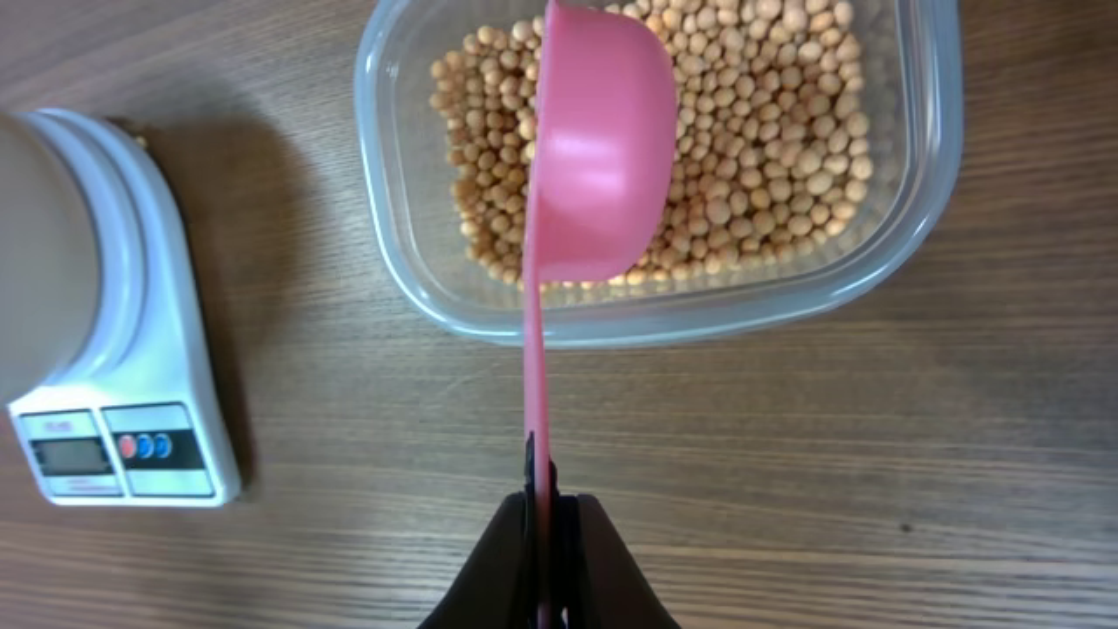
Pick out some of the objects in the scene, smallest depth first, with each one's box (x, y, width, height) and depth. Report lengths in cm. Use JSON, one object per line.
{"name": "clear plastic container", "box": [355, 0, 608, 348], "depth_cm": 13.5}
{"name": "white kitchen scale", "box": [9, 110, 232, 397], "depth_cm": 30.3}

